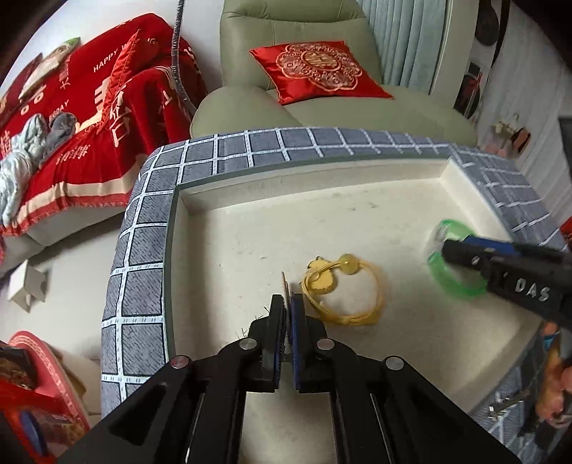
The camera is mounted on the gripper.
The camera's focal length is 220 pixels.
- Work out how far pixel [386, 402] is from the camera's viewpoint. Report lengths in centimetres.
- It's about 5.2 centimetres away.
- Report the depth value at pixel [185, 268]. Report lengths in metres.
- Pixel [185, 268] sits about 0.136 metres away.
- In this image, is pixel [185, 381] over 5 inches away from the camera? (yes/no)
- No.
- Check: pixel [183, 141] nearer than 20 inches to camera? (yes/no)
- Yes.
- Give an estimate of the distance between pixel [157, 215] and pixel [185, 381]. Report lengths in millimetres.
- About 161 millimetres apart.
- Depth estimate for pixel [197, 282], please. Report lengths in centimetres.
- 13.9 centimetres or so.
